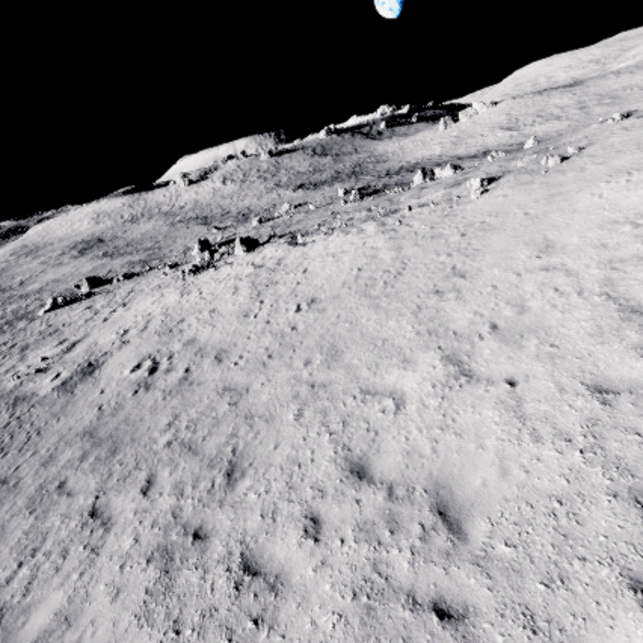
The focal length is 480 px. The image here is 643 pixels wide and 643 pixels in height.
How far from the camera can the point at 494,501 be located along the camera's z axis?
21.9ft

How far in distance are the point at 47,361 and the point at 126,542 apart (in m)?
16.0

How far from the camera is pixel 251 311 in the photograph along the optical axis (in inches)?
697

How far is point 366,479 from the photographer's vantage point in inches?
310

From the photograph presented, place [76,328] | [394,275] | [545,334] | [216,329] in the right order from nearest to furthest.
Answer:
1. [545,334]
2. [394,275]
3. [216,329]
4. [76,328]

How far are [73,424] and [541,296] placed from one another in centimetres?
1271

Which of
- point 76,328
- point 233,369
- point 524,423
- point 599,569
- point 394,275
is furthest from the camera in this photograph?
point 76,328

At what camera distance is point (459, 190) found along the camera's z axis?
21.4 meters

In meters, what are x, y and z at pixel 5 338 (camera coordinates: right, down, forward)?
(-21.39, 1.12, 31.67)

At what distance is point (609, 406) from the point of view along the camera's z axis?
7.34 metres

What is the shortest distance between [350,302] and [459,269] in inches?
129

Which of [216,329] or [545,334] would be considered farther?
[216,329]

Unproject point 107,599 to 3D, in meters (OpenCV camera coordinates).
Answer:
(-3.22, 4.15, 7.38)

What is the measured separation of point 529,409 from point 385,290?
7.06 metres

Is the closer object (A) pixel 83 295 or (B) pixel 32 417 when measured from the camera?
(B) pixel 32 417

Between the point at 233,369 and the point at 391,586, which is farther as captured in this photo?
the point at 233,369

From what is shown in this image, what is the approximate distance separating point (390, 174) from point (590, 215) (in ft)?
196

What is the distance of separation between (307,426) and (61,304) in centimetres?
3722

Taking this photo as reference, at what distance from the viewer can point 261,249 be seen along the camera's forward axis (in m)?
30.0

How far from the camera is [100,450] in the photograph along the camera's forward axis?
463 inches

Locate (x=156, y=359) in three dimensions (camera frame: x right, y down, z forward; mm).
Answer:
(-5734, 1290, 16506)

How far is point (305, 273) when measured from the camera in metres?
19.5

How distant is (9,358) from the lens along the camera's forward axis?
25135 millimetres
